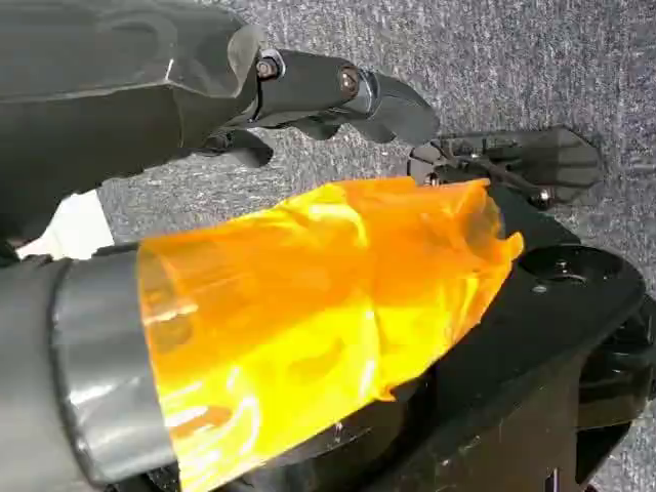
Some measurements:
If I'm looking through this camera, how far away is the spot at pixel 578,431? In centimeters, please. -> Looks like 17.4 cm.
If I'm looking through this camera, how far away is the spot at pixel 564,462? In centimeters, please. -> Looks like 16.7 cm.
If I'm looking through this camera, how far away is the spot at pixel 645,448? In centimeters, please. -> Looks like 53.9 cm.
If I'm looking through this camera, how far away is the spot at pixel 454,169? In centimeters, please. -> Looks like 49.2 cm.
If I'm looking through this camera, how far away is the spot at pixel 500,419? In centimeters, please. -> Looks like 13.5 cm.
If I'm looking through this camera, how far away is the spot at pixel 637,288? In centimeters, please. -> Looks like 18.5 cm.
